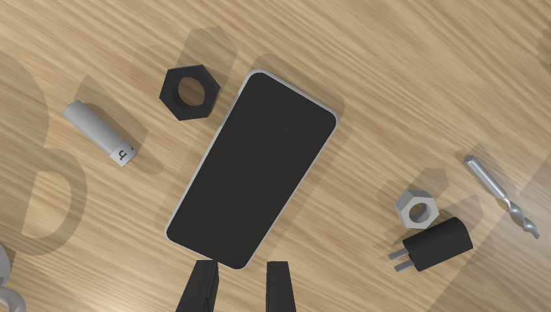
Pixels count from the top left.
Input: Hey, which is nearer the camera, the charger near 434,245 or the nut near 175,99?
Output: The nut.
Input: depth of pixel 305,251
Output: 26.4 cm.
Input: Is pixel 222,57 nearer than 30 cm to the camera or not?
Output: Yes.
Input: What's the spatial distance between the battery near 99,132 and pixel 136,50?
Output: 5.9 cm.
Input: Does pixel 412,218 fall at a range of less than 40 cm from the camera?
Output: Yes.
